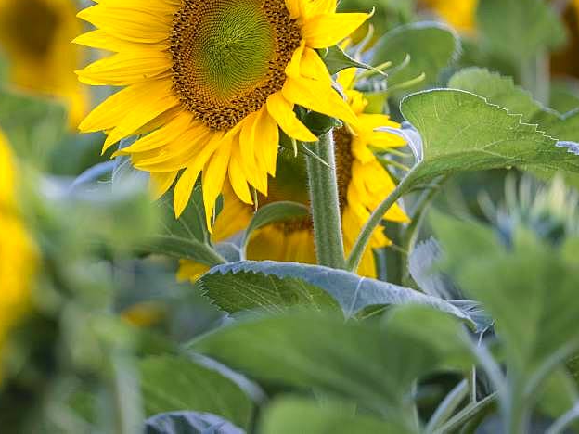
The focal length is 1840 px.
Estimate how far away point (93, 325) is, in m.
0.778
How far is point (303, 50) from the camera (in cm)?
100.3
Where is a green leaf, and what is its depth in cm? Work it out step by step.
Location: (305, 288)
Edge pixels: (198, 281), (467, 316)
Size in the image = sqrt((467 - 198)^2 + (316 - 281)^2) = 271 px
Actual size ≈ 14.4 cm
Depth = focal length * actual size / size in the image = 1840 * 14.4 / 271 = 97.8 cm
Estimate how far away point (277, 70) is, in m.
1.045
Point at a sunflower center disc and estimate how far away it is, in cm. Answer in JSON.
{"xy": [231, 45], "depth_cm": 108.8}
